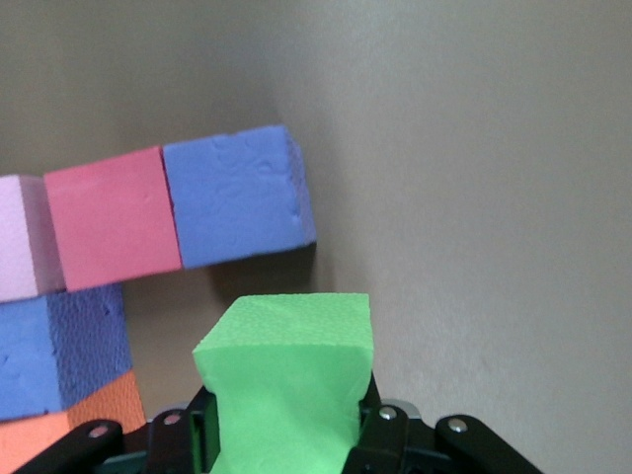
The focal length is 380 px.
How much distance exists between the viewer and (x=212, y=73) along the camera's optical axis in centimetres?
23.7

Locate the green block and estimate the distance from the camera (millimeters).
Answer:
[286,379], 120 millimeters

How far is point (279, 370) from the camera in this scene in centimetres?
11.9

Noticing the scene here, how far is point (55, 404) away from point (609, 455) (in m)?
0.306

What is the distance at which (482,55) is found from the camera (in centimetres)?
22.5

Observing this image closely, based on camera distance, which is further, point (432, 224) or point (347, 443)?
point (432, 224)

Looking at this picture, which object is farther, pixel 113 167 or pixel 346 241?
pixel 346 241

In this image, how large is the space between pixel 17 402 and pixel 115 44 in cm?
21.2

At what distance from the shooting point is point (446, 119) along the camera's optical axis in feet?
0.747

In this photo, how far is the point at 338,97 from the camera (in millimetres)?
232

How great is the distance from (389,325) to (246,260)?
0.096m

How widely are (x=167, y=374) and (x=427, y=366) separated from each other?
16.3 cm

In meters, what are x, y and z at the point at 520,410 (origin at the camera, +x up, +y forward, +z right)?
(-0.103, 0.227, 0.122)

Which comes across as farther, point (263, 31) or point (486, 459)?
point (263, 31)

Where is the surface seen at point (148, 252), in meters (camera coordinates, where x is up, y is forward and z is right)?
(-0.006, 0.177, -0.079)

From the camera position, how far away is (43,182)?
190 millimetres

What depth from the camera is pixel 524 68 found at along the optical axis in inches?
8.81

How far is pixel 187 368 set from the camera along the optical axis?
0.794 ft
